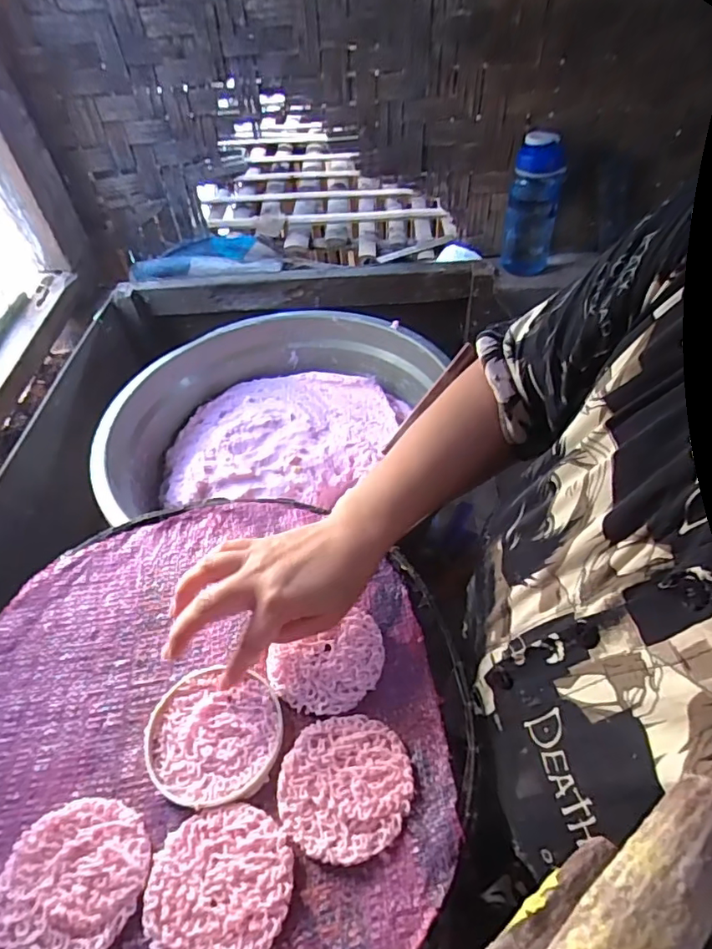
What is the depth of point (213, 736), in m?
0.357
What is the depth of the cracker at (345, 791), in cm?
33.6
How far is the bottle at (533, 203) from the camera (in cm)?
84.3
